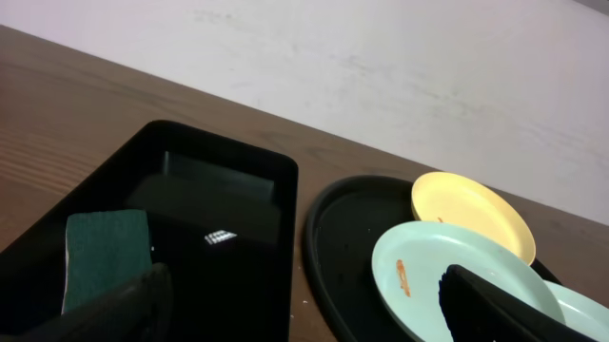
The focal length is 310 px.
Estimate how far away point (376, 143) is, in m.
0.64
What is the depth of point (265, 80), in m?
0.59
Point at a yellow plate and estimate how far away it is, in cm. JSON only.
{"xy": [453, 199], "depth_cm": 49.8}
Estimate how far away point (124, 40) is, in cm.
56.2
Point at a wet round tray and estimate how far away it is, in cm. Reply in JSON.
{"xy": [363, 205], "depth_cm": 44.5}
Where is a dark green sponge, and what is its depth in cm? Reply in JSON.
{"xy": [107, 236], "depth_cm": 23.7}
